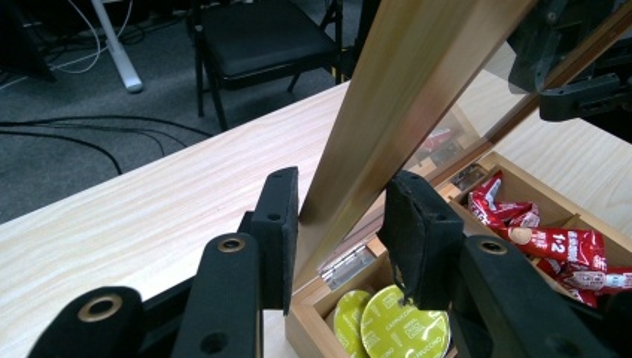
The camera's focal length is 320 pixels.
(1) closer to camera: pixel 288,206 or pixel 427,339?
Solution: pixel 288,206
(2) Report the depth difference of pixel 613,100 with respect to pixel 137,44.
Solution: about -152.7cm
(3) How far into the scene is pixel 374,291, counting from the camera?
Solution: about 24.3cm
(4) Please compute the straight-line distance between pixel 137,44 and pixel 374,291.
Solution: about 196.7cm
